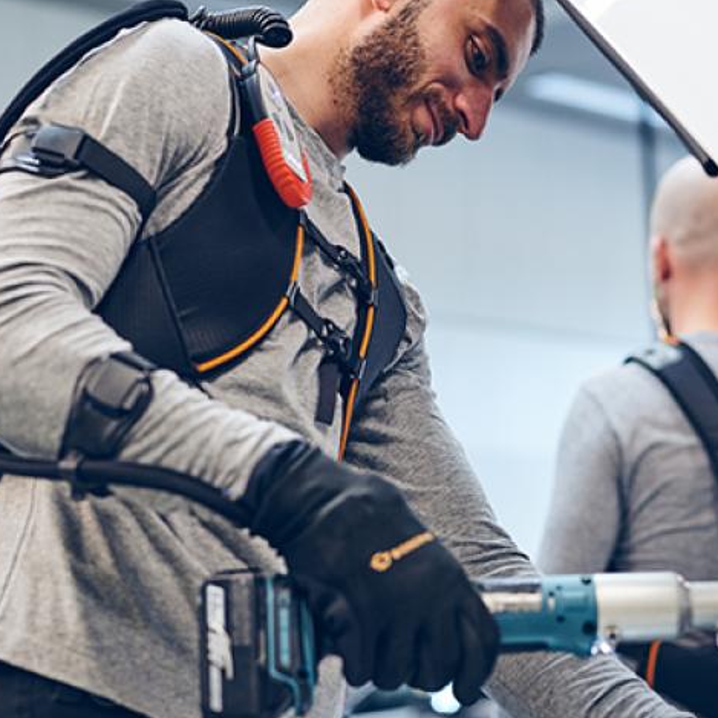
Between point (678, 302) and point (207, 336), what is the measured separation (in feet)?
5.14

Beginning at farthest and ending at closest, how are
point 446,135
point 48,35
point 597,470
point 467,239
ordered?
point 467,239 → point 48,35 → point 597,470 → point 446,135

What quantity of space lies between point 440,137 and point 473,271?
9511 millimetres

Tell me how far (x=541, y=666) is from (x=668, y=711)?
0.15 metres

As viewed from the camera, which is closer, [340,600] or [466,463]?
[340,600]

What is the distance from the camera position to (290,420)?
5.97ft

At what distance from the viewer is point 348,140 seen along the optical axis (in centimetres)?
209

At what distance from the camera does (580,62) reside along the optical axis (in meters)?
11.0

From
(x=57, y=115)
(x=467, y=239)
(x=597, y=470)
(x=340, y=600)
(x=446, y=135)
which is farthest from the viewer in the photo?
(x=467, y=239)

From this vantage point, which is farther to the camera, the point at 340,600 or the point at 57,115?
the point at 57,115

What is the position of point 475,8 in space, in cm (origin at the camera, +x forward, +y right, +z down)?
(202, 12, -38)

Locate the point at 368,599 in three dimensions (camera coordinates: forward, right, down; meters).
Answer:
(1.43, 0.01, 0.18)

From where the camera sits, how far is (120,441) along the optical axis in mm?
1496

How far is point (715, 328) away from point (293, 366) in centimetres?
140

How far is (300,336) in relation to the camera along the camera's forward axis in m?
1.86

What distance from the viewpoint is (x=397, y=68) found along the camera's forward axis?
2.03 meters

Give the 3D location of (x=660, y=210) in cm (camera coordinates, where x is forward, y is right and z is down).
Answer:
(321, 51, -25)

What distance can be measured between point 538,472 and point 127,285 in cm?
1025

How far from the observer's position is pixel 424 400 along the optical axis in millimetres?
2201

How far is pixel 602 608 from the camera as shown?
1557mm

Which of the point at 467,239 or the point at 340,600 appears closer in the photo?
the point at 340,600

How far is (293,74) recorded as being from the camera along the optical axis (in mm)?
2083

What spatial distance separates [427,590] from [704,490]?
1512 mm
